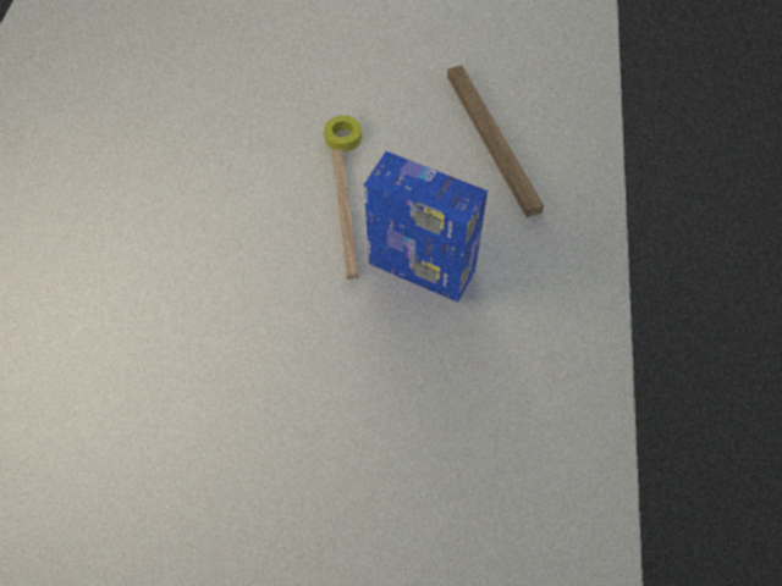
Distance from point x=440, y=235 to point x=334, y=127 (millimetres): 342
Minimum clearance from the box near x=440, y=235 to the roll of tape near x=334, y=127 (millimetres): 162
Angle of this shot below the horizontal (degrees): 59
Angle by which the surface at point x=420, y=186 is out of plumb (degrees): 90
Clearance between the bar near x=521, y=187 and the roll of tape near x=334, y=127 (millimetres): 166
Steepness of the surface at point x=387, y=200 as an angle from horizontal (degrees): 89
